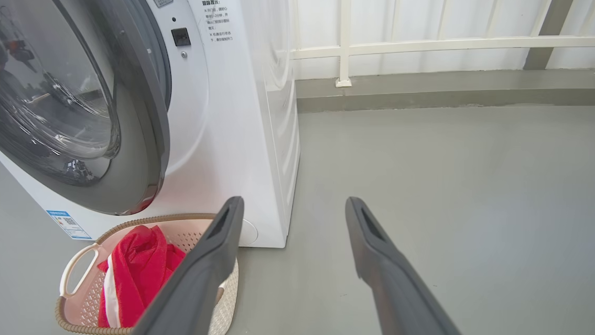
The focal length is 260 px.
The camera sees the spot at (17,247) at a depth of 70.1 centimetres.
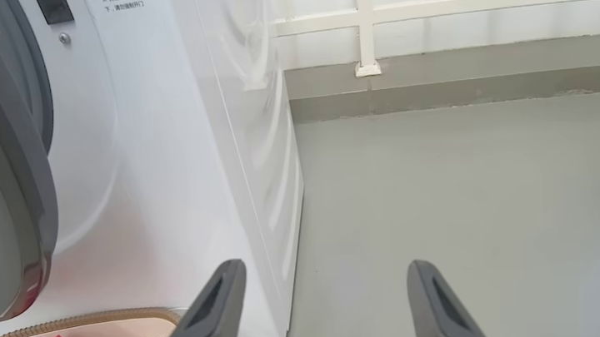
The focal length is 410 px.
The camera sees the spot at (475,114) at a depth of 115.0 centimetres.
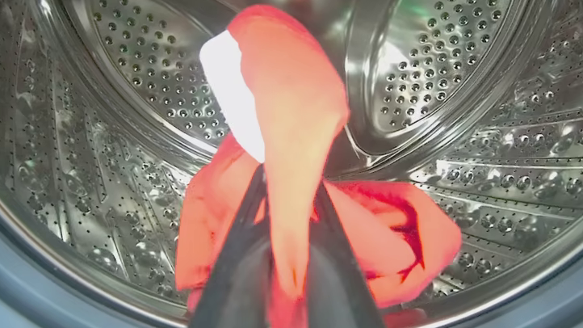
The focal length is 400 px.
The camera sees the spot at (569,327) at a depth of 16.4 centimetres.
